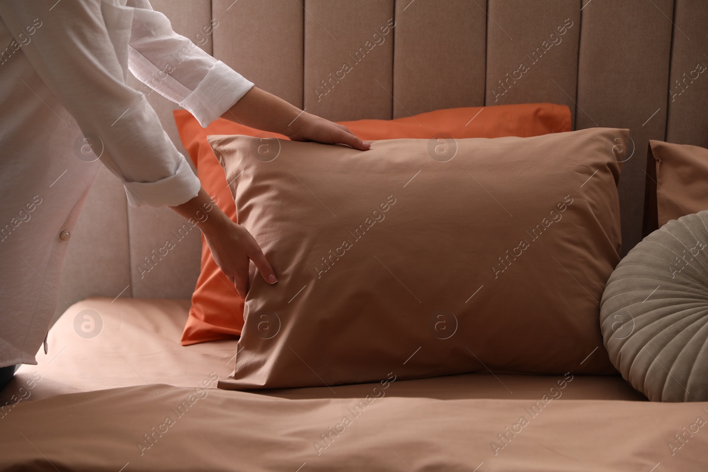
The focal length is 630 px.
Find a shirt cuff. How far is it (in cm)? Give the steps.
Pixel: (165, 189)
Edges: (128, 198), (198, 180)
Span in pixels = sqrt((198 - 128)^2 + (198 - 180)^2) = 72 px
Real span ≈ 10.7 cm
Depth = focal length * real span / span in pixels = 630 * 10.7 / 72 = 93.6 cm
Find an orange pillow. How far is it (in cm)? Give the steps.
Pixel: (211, 174)
Edges: (202, 245), (565, 106)
Span in pixels = sqrt((565 - 202)^2 + (245 - 106)^2) = 389 px
Real span ≈ 78.4 cm
Depth = focal length * real span / span in pixels = 630 * 78.4 / 389 = 127.0 cm
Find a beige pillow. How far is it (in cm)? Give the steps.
Pixel: (424, 255)
Edges: (251, 270), (619, 241)
Span in pixels = sqrt((619 - 251)^2 + (270 - 241)^2) = 369 px
Real span ≈ 57.8 cm
Depth = focal length * real span / span in pixels = 630 * 57.8 / 369 = 98.7 cm
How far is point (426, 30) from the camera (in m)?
1.384
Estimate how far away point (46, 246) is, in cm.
100.9
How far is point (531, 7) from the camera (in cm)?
135.3
